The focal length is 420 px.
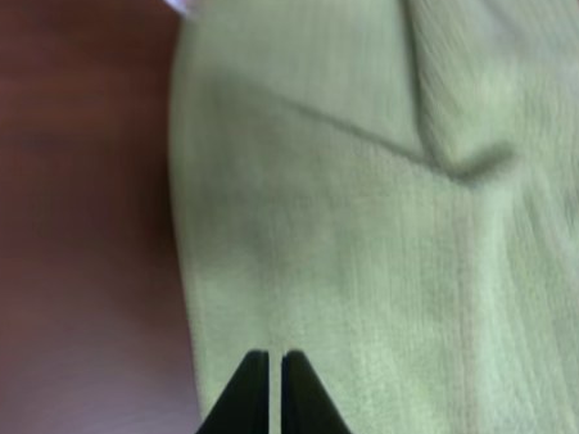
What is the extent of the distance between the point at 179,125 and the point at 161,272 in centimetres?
6.8

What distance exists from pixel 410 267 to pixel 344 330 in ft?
0.15

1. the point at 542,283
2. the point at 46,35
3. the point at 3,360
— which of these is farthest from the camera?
the point at 542,283

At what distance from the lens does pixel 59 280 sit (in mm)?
171

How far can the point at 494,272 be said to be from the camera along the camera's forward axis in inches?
8.52

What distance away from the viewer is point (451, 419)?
8.02 inches

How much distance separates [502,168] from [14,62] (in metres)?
0.25

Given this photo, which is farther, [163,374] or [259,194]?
[259,194]

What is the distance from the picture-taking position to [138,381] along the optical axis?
17.3 cm

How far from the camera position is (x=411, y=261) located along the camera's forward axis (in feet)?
0.69

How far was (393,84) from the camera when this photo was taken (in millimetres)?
219

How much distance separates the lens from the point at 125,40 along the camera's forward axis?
0.19 m

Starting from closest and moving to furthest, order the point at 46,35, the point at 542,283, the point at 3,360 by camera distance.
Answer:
the point at 3,360, the point at 46,35, the point at 542,283

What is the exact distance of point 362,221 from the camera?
0.680ft

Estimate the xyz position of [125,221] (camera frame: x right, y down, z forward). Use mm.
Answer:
(-72, 2, 180)

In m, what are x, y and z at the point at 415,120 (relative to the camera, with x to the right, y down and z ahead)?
(0.065, -0.051, 0.221)

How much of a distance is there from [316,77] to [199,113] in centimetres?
6.2

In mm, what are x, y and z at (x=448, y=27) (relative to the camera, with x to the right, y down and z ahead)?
(86, -103, 231)

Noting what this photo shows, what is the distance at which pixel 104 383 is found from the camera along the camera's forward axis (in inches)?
6.67

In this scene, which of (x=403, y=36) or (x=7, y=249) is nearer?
(x=7, y=249)

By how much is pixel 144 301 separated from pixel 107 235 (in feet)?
0.11

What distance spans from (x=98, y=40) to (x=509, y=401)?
266 millimetres

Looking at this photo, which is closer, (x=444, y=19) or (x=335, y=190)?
(x=335, y=190)
